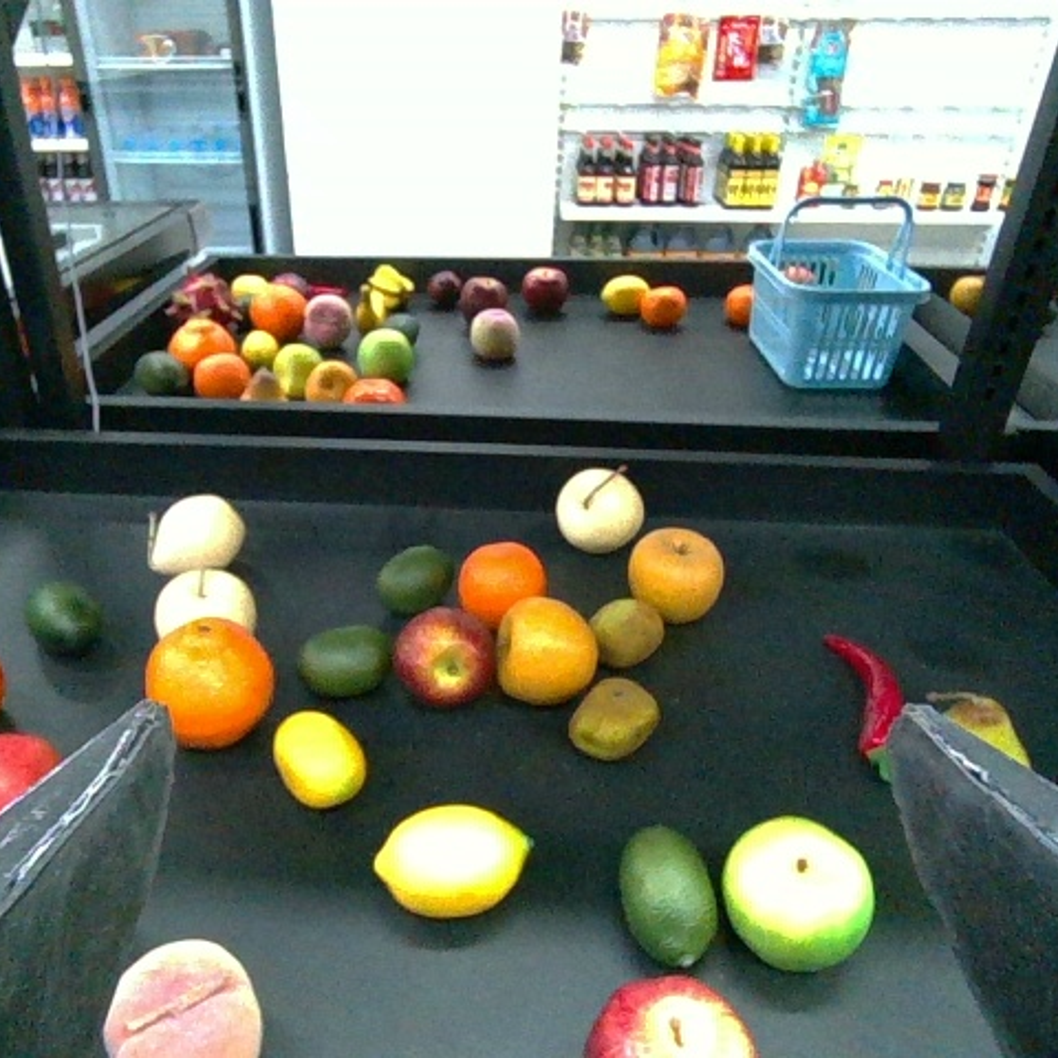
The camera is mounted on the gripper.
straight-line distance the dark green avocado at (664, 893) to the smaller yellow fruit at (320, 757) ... 24.6 centimeters
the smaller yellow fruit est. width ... 7.7 centimeters
